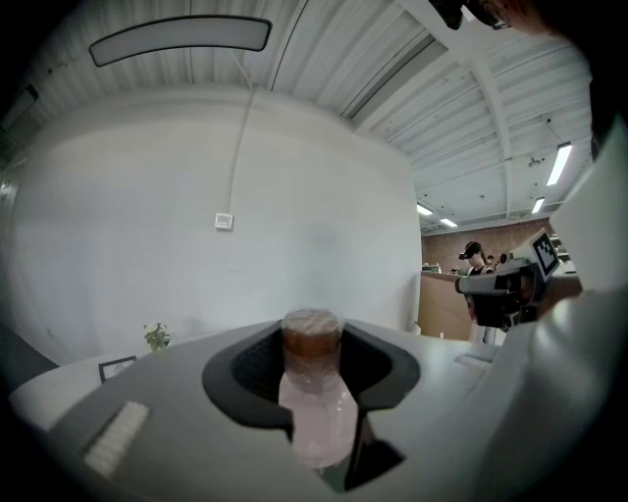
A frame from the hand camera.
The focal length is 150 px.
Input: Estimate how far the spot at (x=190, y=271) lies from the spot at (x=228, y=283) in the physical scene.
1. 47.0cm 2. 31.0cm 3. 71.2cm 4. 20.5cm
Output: 4
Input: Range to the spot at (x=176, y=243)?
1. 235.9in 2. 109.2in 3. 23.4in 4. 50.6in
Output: 3
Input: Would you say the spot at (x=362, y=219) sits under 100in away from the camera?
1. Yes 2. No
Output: 1
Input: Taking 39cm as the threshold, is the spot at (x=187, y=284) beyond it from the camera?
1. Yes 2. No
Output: 1
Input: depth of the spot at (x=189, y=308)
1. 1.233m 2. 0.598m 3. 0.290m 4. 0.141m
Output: 2
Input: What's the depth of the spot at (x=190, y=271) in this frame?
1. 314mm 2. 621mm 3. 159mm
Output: 2
